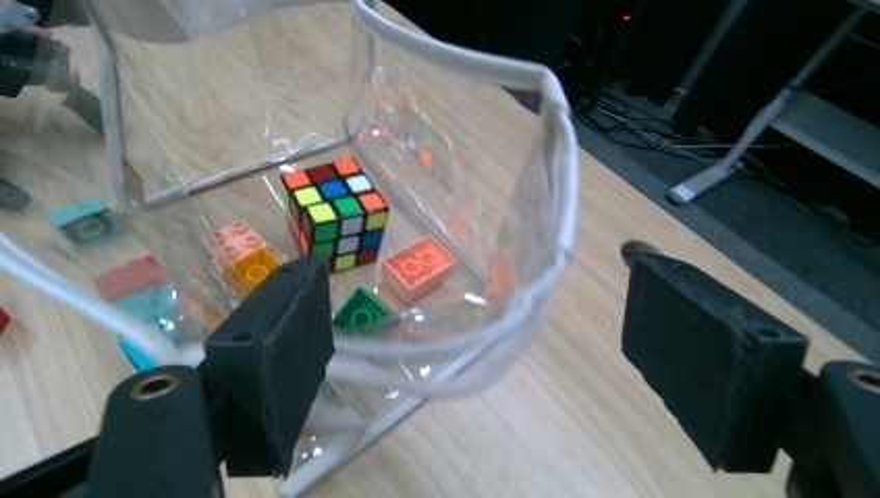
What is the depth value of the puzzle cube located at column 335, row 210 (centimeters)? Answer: 29.7 cm.
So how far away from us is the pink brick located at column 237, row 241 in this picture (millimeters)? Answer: 309 mm.
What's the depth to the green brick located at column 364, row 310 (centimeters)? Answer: 29.5 cm.
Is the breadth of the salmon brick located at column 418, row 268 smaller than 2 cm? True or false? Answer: False.
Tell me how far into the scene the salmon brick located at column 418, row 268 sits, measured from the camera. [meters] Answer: 0.329 m.
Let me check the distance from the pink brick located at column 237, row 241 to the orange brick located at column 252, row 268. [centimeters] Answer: 2.7 cm.
